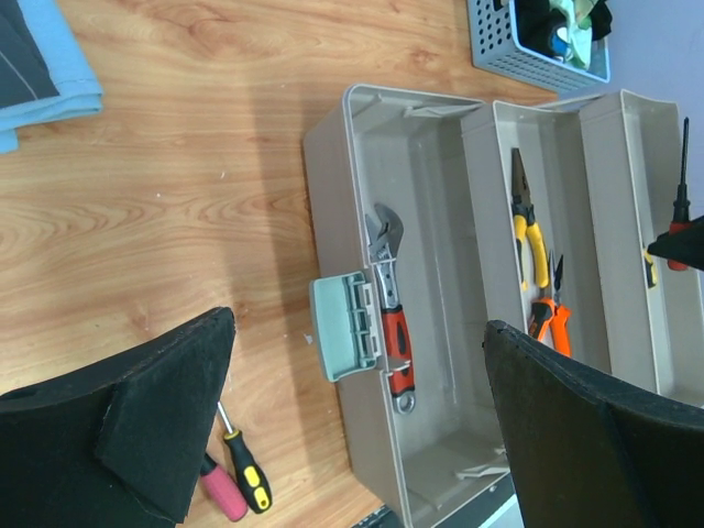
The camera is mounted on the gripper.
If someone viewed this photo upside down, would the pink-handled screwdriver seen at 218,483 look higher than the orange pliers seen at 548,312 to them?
yes
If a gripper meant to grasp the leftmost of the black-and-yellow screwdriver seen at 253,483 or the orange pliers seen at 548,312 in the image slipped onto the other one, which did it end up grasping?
the orange pliers
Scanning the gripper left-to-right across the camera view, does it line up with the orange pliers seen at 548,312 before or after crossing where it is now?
after
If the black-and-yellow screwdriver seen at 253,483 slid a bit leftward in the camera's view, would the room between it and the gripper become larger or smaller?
larger
